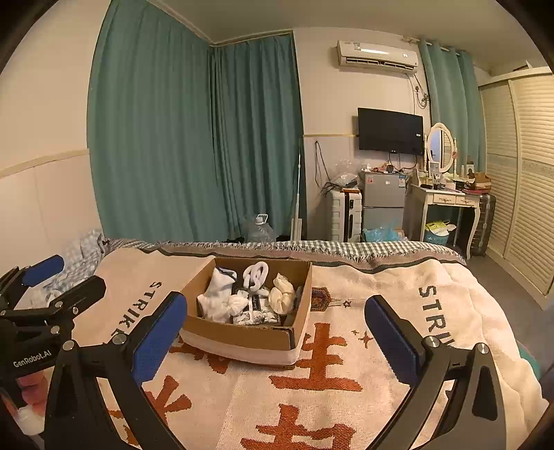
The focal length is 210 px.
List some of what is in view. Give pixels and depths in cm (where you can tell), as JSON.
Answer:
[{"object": "white pretzel-shaped plush", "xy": [255, 273], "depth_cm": 40.7}, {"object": "wardrobe", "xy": [519, 173]}, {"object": "small fridge", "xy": [383, 201], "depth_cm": 165.3}, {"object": "blanket", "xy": [346, 381], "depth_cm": 25.8}, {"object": "dressing table", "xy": [447, 201], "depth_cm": 146.2}]

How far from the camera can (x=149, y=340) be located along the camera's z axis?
6.7cm

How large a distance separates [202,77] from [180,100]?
0.545 metres

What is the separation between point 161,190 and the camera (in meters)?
1.316

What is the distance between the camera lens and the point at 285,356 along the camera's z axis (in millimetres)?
279

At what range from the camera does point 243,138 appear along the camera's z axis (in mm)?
2102

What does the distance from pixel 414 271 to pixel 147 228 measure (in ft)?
4.616

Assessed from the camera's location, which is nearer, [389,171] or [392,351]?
[392,351]

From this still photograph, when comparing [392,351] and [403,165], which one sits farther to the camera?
[403,165]

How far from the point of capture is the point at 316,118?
189.0cm

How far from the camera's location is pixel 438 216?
5.773 feet

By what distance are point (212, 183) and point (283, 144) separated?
32.92 inches

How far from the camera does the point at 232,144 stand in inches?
84.12

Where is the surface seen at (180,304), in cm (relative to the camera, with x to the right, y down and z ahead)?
(-5.0, 3.8, 9.9)

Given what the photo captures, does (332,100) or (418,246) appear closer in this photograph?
(418,246)

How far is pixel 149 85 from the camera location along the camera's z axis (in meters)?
1.010

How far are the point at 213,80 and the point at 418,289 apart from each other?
8.180 ft

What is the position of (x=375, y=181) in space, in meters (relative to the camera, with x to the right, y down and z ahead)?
(0.824, -0.421, 1.621)
